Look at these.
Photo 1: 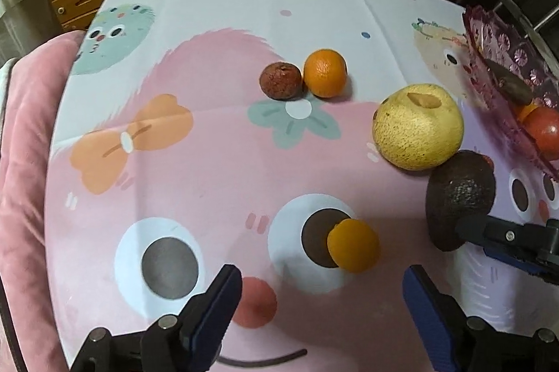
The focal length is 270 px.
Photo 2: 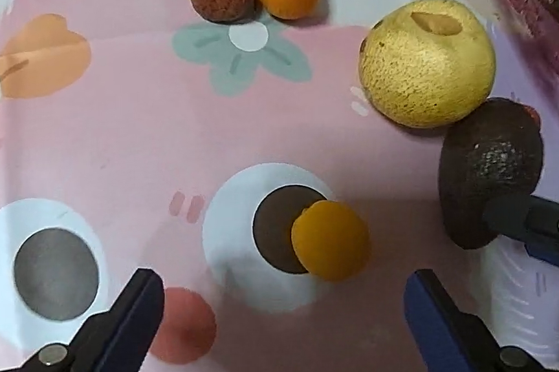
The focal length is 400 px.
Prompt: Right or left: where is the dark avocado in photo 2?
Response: right

